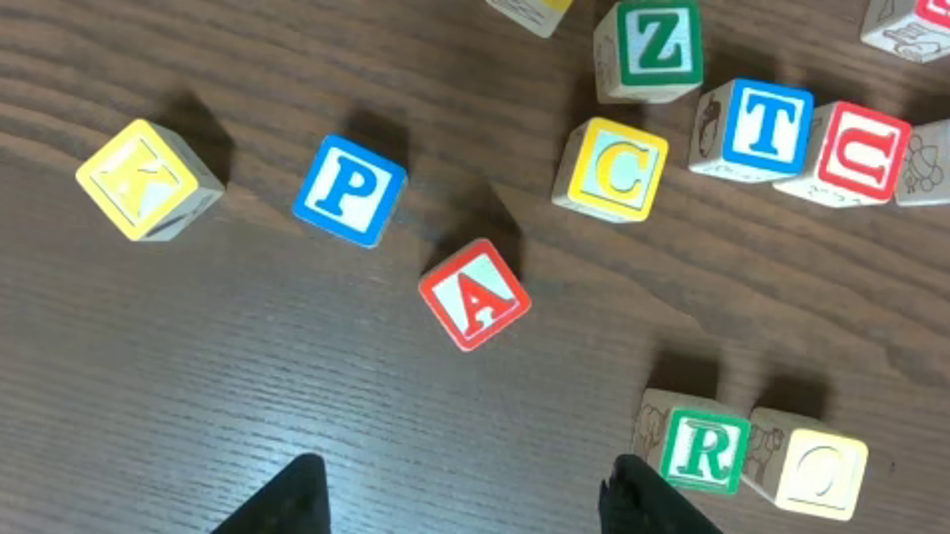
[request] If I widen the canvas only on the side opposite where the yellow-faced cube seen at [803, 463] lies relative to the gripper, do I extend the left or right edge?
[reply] Left.
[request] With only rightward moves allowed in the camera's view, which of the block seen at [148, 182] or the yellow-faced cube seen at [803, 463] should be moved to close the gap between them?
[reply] The block.
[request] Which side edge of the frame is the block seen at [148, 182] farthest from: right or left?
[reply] Right.
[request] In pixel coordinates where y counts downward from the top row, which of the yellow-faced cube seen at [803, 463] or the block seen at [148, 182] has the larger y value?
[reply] The yellow-faced cube.
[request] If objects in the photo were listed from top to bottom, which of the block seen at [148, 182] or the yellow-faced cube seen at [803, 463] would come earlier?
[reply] The block.
